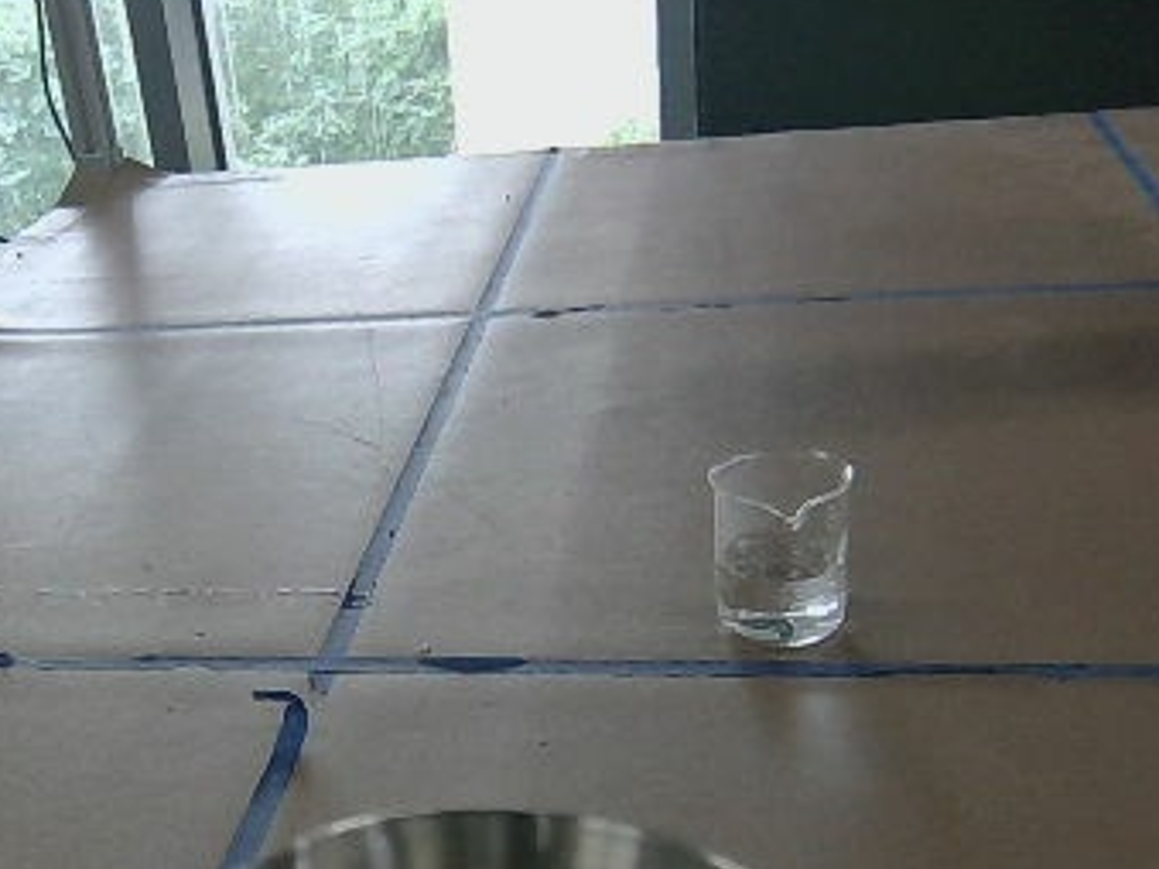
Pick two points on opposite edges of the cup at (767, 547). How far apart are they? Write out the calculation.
Real size ≈ 4.5 cm
Endpoints: (716, 547), (846, 547)
Size in pixels = 846 − 716 = 130 px
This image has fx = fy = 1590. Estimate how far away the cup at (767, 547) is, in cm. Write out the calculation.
Distance from the camera = focal length × real size / size in pixels = 1590 × 4.5 / 130 = 55.0 cm
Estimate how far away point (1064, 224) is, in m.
0.950
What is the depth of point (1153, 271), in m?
0.862
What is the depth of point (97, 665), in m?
0.626
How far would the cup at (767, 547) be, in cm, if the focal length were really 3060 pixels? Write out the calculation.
Distance from the camera = focal length × real size / size in pixels = 3060 × 4.5 / 130 = 105.9 cm
